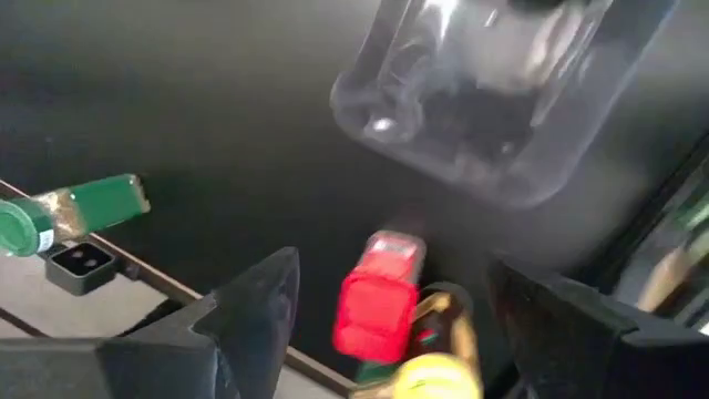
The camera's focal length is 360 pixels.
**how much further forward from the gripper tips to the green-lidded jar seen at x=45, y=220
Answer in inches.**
7 in

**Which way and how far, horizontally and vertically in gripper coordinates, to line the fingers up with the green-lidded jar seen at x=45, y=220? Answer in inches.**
left 10 in, then down 2 in

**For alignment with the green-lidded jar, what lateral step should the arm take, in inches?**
left 10 in

